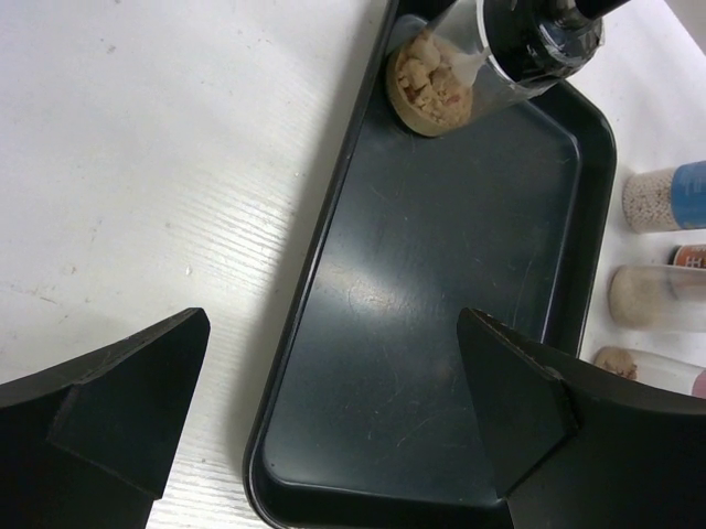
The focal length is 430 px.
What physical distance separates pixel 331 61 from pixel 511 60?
0.107 metres

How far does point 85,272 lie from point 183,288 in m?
0.044

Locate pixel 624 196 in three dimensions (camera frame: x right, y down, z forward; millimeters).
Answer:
(267, -71, 406)

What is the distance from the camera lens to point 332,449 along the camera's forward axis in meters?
0.255

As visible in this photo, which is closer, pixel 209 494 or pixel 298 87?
pixel 209 494

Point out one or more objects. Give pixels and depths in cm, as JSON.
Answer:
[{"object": "black-capped bottle", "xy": [485, 66], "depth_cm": 21.2}]

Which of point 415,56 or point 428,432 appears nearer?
point 415,56

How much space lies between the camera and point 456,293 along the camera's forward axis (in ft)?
0.995

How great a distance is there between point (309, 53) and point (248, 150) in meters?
0.072

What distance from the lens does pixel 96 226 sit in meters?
0.199

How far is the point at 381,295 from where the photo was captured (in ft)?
0.895

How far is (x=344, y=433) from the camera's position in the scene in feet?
0.849

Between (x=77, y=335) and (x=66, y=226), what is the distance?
50 millimetres

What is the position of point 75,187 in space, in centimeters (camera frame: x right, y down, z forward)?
(-12.3, -3.8, 19.5)

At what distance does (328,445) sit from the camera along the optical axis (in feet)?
0.832

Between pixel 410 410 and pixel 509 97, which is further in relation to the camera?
pixel 410 410

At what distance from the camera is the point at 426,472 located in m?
0.288

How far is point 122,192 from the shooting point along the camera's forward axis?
20.4 cm
